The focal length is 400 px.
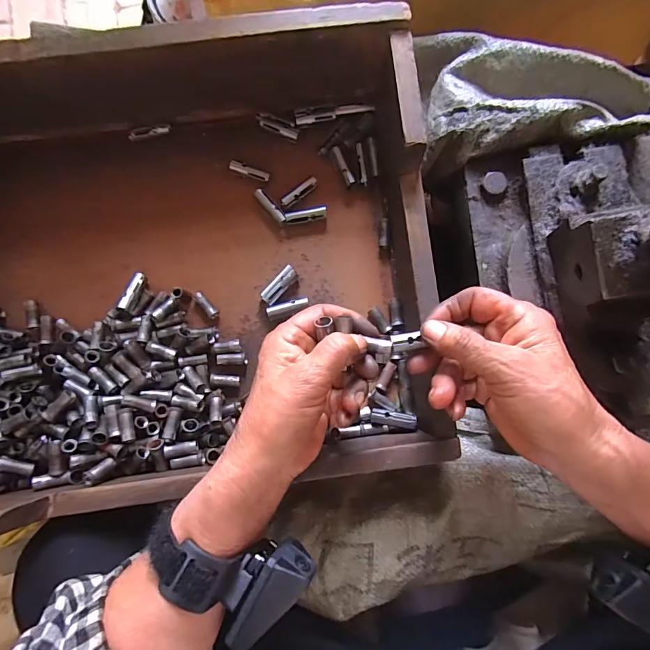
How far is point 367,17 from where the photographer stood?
0.950 ft

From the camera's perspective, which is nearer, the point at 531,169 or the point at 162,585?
the point at 162,585

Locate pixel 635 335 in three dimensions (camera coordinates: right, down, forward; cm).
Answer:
(22.8, 0.8, 29.5)

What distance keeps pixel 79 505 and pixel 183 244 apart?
223mm

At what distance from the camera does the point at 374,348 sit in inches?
10.57

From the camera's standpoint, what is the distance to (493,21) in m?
0.52

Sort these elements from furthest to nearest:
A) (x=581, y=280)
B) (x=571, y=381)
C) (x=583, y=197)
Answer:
(x=583, y=197) > (x=581, y=280) > (x=571, y=381)

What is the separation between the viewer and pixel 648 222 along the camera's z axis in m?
0.24

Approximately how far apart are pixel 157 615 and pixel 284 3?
1.774ft

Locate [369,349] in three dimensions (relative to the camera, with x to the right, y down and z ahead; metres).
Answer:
(0.030, 0.016, 0.269)

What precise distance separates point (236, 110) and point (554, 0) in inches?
16.76

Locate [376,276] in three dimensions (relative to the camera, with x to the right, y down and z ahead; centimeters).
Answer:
(4.6, -4.4, 36.0)

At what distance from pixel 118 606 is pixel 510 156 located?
1.370 feet

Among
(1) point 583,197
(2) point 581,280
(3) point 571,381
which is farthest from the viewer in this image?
(1) point 583,197

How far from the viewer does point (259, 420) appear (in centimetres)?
23.7

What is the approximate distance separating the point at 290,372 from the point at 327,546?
182 mm

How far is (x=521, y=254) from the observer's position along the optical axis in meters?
0.32

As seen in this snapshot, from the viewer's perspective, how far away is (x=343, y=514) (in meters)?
0.34

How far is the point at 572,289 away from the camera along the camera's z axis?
0.28m

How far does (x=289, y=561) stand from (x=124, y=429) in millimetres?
157

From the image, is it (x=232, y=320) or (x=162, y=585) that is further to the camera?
(x=232, y=320)

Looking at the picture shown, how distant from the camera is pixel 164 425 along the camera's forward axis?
0.32 metres

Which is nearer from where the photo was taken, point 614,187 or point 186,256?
point 614,187
